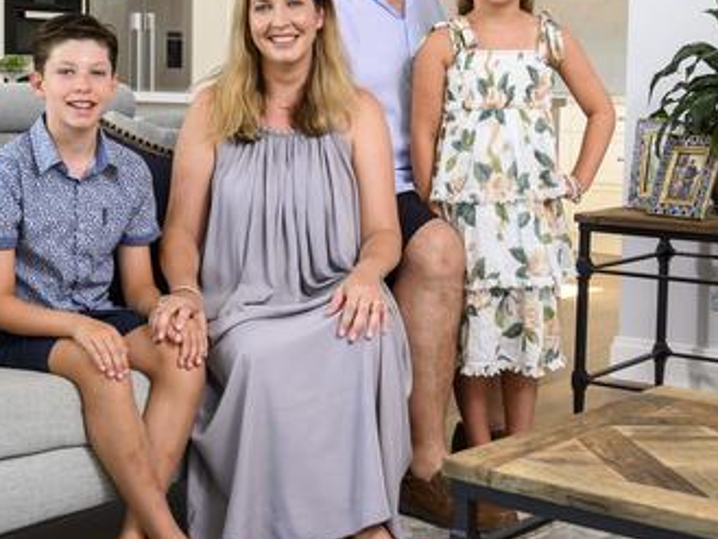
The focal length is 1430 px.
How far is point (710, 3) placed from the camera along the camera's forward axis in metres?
4.16

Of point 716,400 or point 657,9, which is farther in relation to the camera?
point 657,9

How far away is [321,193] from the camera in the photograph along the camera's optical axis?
2802mm

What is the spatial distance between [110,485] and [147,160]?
2.34ft

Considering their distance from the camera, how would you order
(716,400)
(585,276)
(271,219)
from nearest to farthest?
(716,400) < (271,219) < (585,276)

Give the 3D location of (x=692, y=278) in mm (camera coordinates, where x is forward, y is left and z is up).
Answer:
(4248, -969, -23)

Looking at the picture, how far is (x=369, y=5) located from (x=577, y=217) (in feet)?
3.12

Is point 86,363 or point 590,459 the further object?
point 86,363

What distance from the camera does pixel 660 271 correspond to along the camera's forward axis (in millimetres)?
4113

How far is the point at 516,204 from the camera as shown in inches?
122

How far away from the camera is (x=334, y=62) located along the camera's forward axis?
112 inches

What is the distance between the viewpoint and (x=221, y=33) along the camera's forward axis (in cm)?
899

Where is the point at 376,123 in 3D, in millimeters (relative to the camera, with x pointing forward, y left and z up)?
(2863, -35, 293)

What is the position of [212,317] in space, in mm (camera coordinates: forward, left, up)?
(2734, 280, -92)

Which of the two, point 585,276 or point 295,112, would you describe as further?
point 585,276

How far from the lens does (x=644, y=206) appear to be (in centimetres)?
386

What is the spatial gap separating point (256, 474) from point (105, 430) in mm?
282

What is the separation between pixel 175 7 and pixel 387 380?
6.39m

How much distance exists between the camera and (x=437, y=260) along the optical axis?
2970 mm

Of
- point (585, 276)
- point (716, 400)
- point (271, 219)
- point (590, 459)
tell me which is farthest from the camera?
point (585, 276)

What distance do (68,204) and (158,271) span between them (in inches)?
13.9

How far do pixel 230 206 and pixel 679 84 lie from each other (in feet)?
5.19

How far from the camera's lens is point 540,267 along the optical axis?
10.2ft
